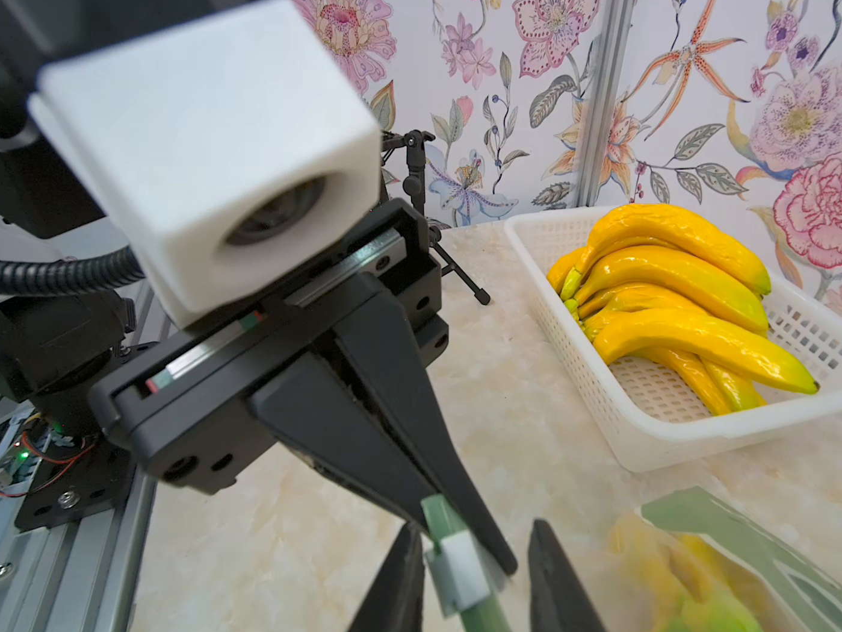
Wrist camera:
Q1. 21 cm forward along the gripper axis — would that still leave it short of the basket seen at column 700, row 436? Answer yes or no.
A1. no

Q2. Determine the left-right offset of the basket seen at column 700, row 436 from the fingertips. Report lengths in cm.
A2. right 15

